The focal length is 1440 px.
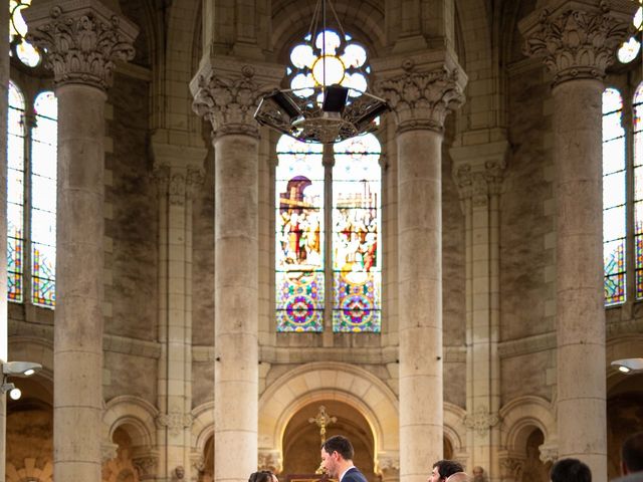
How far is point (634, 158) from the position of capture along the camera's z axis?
86.9 feet

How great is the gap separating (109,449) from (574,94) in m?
10.6

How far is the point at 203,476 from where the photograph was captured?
88.9 ft

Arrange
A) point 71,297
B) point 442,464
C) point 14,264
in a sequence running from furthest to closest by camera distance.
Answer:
point 14,264 > point 71,297 > point 442,464

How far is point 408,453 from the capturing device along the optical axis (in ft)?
66.7

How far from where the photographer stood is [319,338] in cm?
2788

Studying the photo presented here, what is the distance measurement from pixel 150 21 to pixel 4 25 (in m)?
11.5

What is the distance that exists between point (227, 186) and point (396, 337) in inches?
278

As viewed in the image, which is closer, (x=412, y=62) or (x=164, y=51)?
(x=412, y=62)

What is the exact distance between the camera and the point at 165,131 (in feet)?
91.4

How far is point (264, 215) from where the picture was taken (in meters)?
28.2

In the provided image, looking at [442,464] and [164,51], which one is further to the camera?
[164,51]

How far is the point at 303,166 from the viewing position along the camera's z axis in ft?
94.4

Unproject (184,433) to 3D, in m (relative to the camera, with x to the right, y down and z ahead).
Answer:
(-2.55, 3.58, 26.77)

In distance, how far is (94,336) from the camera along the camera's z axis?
19.6 metres

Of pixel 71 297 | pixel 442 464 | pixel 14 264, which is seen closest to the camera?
pixel 442 464

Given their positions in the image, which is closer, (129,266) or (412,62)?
(412,62)

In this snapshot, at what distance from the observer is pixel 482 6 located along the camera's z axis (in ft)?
92.6

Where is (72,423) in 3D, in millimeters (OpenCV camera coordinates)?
(-3309, 2427, 19125)

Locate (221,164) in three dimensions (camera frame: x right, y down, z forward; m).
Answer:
(-1.51, -1.16, 21.73)

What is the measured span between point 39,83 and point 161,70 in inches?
99.4

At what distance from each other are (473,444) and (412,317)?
645 cm

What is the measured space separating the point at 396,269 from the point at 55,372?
9.80 meters
